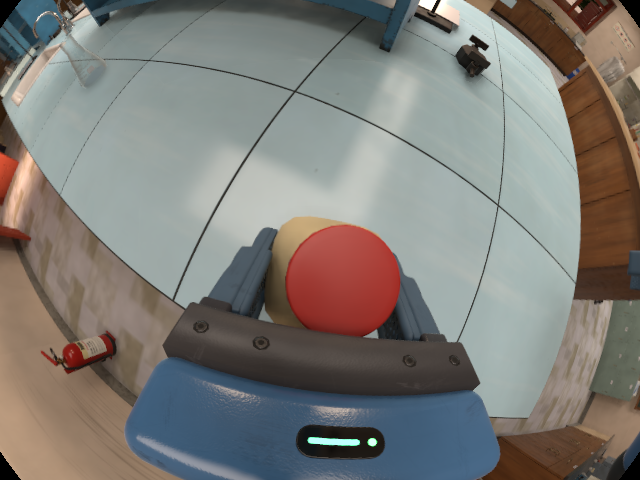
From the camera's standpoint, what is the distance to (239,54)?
0.268 meters

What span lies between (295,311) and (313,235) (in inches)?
0.98

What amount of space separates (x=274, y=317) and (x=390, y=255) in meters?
0.072

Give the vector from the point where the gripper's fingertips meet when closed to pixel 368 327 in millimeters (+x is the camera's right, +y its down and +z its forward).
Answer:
(12, 17, -82)

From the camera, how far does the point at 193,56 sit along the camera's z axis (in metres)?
0.263

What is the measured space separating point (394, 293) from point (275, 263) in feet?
0.213

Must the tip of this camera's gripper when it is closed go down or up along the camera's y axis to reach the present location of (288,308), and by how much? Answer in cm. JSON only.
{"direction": "down", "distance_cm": 2.1}

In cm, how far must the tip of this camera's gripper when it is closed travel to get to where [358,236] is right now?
7.9

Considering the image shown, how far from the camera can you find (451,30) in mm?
314

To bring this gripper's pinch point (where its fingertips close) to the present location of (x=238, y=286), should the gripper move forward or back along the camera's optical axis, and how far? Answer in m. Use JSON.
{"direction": "back", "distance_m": 0.065}

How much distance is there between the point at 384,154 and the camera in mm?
259

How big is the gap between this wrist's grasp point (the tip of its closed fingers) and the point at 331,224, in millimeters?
37

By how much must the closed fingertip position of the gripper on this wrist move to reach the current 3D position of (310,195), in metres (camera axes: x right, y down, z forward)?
(-0.015, -0.060, 0.091)

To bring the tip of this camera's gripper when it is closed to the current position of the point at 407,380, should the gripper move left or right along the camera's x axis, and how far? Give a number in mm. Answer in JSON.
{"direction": "right", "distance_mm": 20}

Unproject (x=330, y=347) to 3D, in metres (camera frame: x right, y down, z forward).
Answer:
(0.003, 0.030, 0.060)

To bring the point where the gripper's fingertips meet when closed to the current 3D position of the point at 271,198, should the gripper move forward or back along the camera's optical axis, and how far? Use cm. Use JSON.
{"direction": "forward", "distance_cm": 8.8}

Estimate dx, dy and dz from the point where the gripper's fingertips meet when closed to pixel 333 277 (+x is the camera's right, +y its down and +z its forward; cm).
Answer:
(0.0, 0.0, -8.0)

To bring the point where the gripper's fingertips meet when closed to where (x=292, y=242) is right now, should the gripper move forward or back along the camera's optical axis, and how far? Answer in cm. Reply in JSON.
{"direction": "back", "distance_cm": 3.9}

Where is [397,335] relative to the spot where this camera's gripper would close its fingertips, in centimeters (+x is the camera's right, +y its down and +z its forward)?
(3.1, 3.2, -5.7)

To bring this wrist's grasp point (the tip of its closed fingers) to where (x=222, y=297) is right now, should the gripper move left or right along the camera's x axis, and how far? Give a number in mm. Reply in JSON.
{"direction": "left", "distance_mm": 41}
